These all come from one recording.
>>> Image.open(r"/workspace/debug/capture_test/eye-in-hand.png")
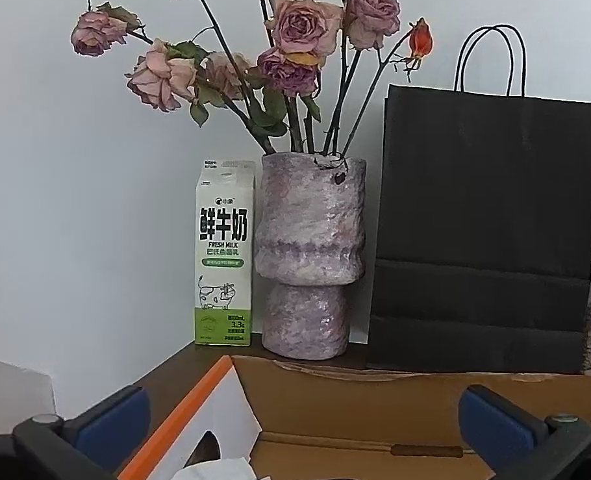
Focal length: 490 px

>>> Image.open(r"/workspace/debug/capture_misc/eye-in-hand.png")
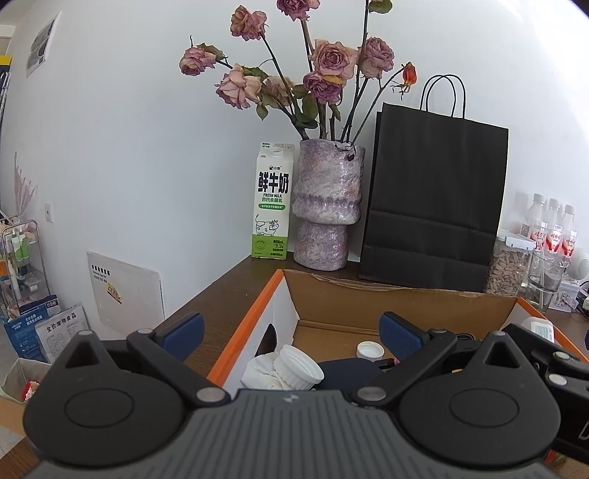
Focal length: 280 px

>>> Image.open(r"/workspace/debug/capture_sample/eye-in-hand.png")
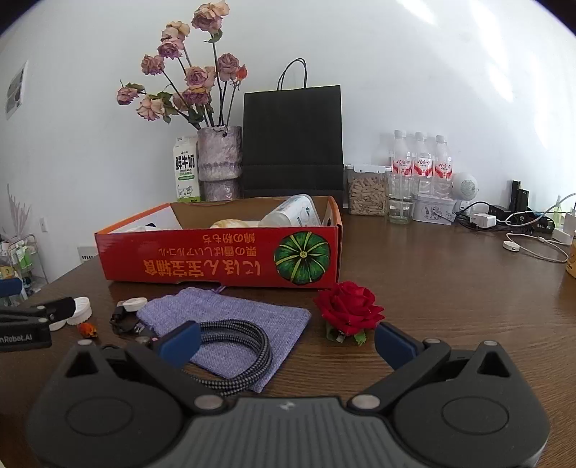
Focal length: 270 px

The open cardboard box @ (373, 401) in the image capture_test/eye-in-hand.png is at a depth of 14.1in.
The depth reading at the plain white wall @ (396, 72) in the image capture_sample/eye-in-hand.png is 22.7in.
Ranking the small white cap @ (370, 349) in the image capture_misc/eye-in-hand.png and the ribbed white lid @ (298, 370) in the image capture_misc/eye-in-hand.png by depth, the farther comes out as the small white cap.
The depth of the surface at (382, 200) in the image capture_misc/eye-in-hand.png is 18.4in.
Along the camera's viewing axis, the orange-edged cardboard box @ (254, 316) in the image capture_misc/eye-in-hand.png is 8.5in out.
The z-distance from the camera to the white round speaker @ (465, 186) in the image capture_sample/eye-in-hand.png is 23.5in.
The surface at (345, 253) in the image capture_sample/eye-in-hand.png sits 16.2in from the camera.
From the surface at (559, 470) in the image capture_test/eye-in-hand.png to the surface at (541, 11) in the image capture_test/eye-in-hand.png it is 26.9in.
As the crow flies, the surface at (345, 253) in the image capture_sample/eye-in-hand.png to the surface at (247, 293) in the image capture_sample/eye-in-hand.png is 7.2in.
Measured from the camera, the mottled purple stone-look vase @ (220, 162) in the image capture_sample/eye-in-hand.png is 25.9in away.
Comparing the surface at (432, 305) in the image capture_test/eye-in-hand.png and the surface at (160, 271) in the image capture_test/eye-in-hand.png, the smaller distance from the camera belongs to the surface at (432, 305) in the image capture_test/eye-in-hand.png.
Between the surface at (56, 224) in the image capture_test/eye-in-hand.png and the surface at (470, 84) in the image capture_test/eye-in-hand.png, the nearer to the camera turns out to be the surface at (470, 84) in the image capture_test/eye-in-hand.png.
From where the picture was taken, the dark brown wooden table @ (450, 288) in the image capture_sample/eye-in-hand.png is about 11.4in away.
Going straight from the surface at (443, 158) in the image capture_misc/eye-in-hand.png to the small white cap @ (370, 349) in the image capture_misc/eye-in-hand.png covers 14.1in.
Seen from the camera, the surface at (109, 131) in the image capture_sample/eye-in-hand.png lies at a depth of 31.5in.
